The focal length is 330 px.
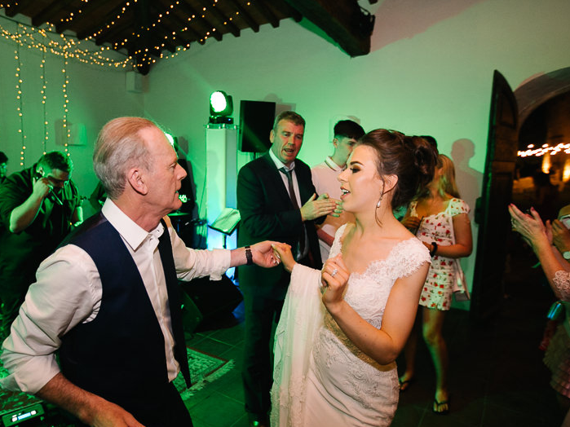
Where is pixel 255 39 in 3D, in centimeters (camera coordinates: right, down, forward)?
(-57, -324, 623)

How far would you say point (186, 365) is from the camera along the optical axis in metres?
1.44

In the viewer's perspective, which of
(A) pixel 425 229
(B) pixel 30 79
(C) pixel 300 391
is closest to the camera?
(C) pixel 300 391

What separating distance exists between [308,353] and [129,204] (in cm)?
112

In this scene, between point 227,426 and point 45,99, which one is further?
point 45,99

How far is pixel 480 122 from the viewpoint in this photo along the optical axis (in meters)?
4.58

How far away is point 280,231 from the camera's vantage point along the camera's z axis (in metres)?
2.12

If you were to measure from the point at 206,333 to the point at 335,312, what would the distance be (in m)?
3.05

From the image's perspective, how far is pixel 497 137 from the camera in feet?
12.7

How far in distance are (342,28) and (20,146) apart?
18.9 feet

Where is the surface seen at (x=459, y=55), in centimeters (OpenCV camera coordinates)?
(231, -209, 462)

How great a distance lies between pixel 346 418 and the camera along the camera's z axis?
4.68 feet

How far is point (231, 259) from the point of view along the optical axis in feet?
5.94

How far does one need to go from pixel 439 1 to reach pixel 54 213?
540cm

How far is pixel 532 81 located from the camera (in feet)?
14.3

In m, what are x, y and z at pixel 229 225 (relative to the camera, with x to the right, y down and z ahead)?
(-0.74, 0.16, 4.30)

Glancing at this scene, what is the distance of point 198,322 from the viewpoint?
3.70m

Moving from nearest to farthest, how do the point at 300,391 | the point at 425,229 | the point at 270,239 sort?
1. the point at 300,391
2. the point at 270,239
3. the point at 425,229

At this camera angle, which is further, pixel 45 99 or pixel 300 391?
pixel 45 99

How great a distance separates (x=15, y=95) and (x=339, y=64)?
564 centimetres

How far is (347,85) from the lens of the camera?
5.42m

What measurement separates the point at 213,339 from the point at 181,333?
2413 millimetres

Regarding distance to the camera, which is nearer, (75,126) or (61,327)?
(61,327)
